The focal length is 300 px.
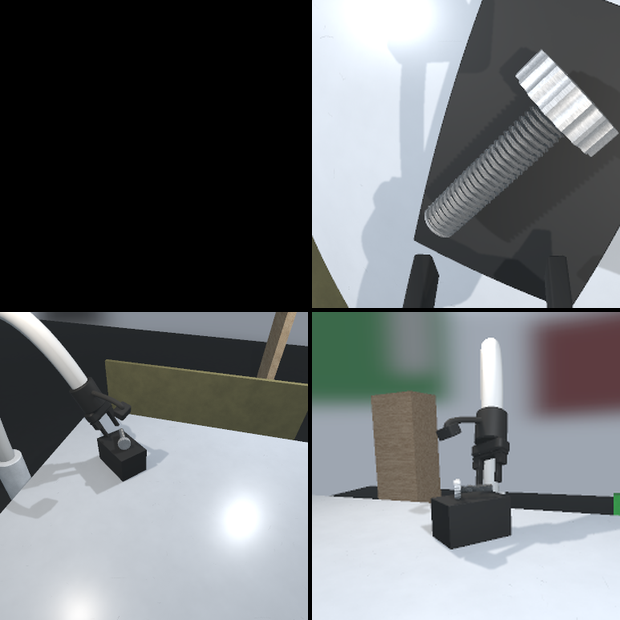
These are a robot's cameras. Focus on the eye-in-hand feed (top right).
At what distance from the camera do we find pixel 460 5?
8.15 inches

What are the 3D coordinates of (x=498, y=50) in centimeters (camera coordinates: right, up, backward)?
(1.3, 4.3, -12.1)

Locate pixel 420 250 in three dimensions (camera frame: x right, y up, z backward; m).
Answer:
(-0.044, -0.088, -0.269)

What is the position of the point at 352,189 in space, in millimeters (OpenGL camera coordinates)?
(-113, -33, -285)

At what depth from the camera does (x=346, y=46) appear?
25.4 cm

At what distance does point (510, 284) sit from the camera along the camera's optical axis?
0.14m

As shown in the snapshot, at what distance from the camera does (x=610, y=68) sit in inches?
4.15

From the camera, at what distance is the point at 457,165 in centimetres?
13.9

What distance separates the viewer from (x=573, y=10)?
10.6 centimetres

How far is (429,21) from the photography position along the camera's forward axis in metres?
0.22

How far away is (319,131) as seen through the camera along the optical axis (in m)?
0.29

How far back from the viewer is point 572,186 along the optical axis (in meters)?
0.12
